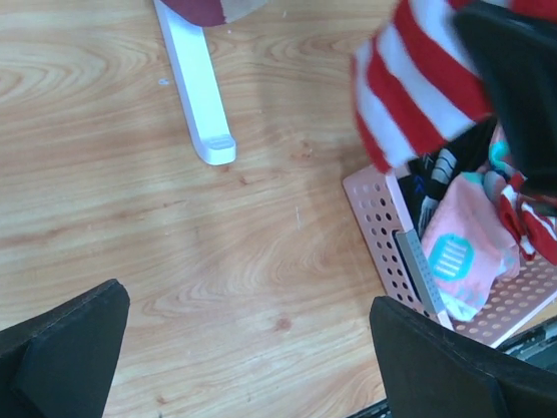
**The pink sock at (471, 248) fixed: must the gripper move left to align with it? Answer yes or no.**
no

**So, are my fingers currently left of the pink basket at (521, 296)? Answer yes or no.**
yes

